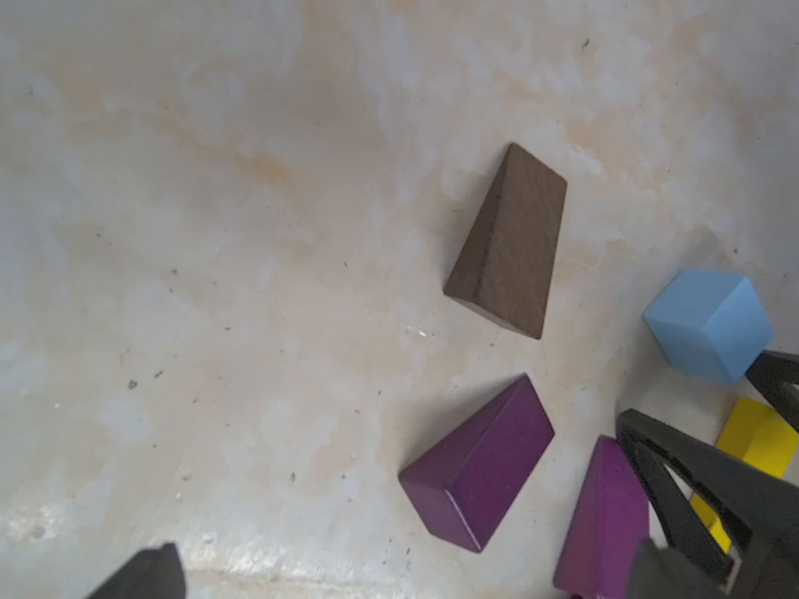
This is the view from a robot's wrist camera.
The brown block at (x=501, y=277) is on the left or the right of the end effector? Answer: right
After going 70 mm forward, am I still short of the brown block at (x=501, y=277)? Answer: Yep
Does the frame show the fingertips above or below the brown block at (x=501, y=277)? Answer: Below
